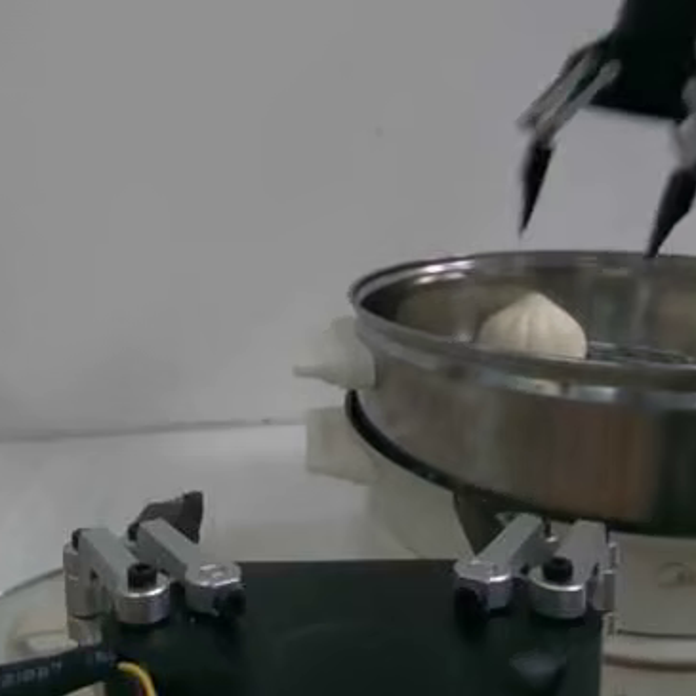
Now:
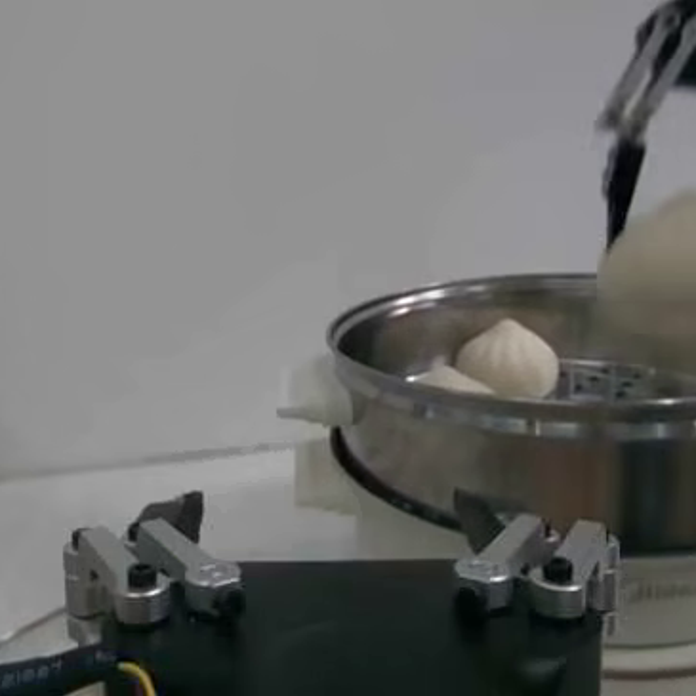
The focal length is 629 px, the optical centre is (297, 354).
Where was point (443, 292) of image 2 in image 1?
[470, 263]
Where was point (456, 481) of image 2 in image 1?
[483, 446]
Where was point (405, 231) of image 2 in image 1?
[427, 205]
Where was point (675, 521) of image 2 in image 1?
out of view
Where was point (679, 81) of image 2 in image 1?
moved
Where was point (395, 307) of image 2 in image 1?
[421, 275]
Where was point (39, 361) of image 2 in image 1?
[41, 319]
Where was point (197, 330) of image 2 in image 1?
[206, 296]
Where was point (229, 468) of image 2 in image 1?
[237, 440]
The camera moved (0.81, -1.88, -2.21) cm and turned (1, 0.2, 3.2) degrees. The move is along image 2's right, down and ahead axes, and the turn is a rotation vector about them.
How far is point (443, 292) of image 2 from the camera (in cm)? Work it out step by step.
In image 1: (470, 263)
Lens distortion: small
Corrected for the turn = (470, 263) rotated by (-1, -0.2, -3.2) degrees = (462, 265)
Parallax in y = 265 − 292 = -27 px
Pixels from centre = 265 − 354 = -89 px
Depth = (focal length × move down − pixels from centre × move ahead) / parallax = (629 × (-1.88) − (-89) × (-2.21)) / (-27) = (-1182.52 − 196.69) / (-27) = -1379.21 / (-27) = 51.1 cm
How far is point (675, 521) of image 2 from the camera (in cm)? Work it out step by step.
In image 1: out of view, so can't triangulate
Estimated depth ≈ 26.8 cm
